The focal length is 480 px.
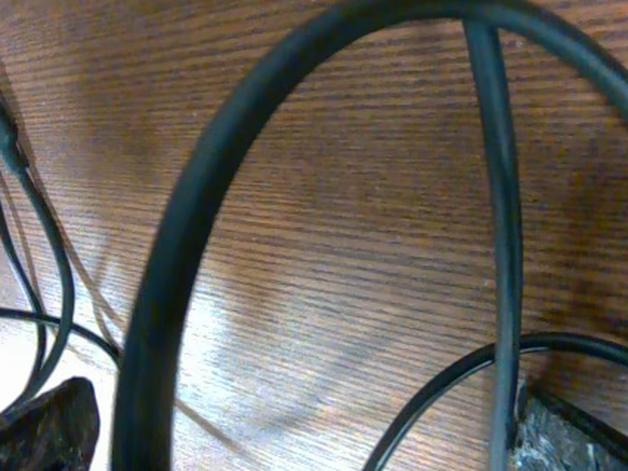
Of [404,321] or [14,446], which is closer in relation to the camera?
[14,446]

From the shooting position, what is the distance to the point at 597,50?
0.072m

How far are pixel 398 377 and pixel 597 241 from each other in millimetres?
53

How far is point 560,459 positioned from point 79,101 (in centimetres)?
15.2

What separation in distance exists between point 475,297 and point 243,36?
75 mm

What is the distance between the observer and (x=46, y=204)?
173 millimetres

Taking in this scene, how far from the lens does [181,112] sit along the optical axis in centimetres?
12.4

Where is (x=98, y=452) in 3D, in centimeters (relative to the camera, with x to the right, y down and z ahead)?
(-9.5, 9.6, 21.1)

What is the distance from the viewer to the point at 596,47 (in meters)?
0.072

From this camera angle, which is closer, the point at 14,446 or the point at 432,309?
the point at 14,446

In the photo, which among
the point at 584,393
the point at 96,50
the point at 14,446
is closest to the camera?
the point at 14,446

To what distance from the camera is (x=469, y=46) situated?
3.23 inches

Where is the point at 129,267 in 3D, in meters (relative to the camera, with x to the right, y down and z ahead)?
(-0.061, 0.011, 0.157)

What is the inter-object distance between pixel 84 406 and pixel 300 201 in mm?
61

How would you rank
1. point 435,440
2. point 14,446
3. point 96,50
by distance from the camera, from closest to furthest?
point 14,446 < point 435,440 < point 96,50

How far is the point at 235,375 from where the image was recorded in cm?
14.4

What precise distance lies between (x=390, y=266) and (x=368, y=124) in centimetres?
3.1

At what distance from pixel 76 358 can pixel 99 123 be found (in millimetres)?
106

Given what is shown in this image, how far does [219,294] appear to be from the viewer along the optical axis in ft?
0.449

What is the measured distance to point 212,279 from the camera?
0.137m

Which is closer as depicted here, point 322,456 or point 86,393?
point 86,393

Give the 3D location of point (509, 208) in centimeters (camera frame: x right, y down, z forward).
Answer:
(3.5, -0.5, 8.6)

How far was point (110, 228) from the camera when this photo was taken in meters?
0.156
